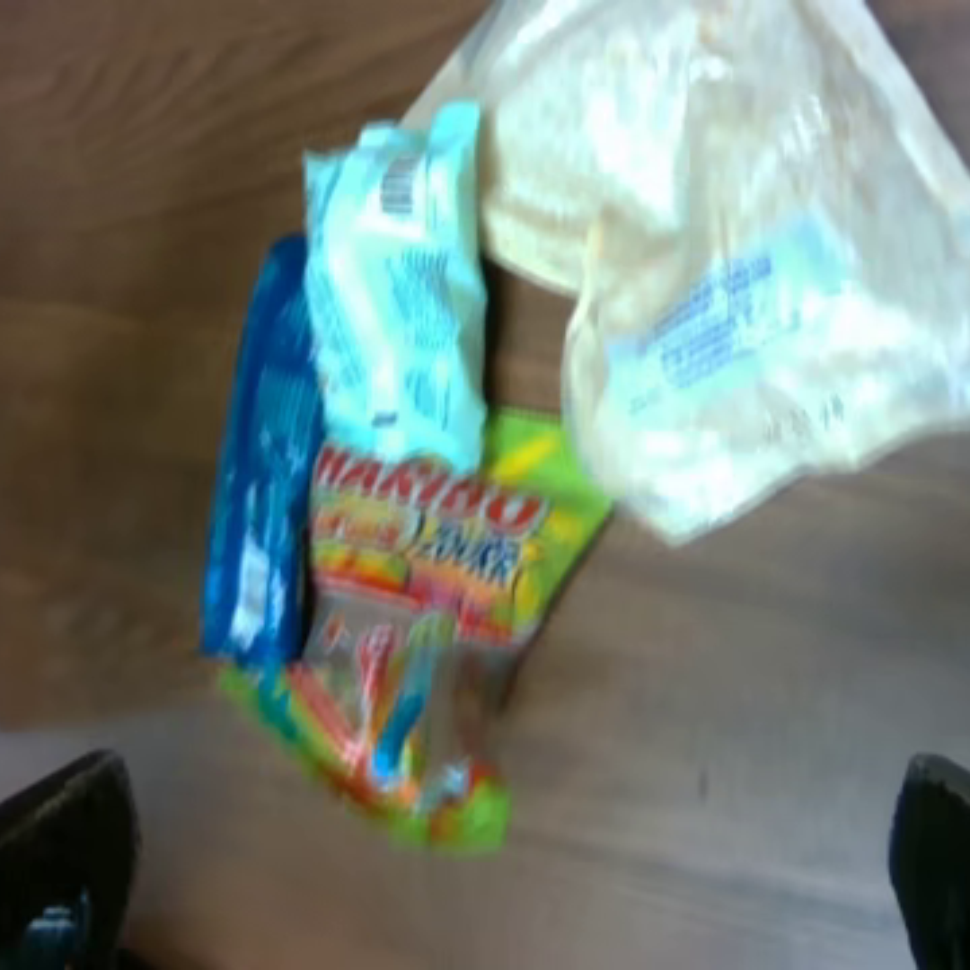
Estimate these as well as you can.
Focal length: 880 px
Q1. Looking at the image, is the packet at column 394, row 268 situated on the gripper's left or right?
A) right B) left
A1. B

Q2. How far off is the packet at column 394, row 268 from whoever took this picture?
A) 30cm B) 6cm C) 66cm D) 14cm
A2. A

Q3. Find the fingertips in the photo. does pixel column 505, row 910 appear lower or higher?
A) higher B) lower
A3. B

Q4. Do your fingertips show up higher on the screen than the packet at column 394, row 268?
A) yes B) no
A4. B

